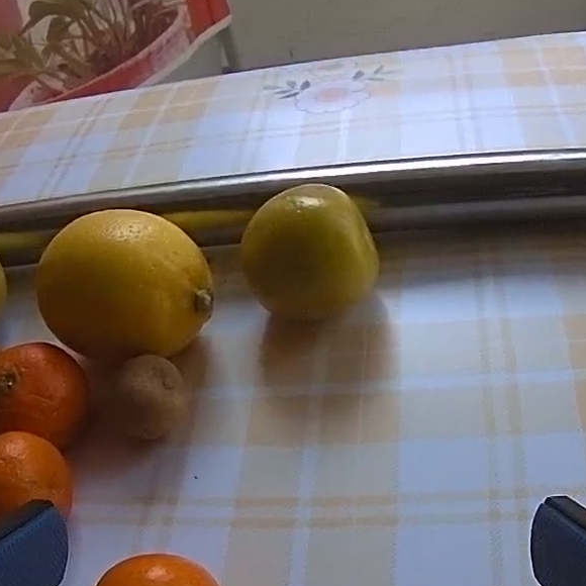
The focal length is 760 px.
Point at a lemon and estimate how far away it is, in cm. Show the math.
Position in the image: (122, 285)
Opposite edges: (123, 209), (123, 359)
Span in the image = 359 - 209 = 150 px
True span ≈ 5.0 cm
Distance from the camera = focal length · true span / span in the image = 760 · 5.0 / 150 = 25.3 cm
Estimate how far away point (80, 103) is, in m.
0.436
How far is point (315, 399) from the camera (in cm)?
24.5
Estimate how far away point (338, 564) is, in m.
0.203
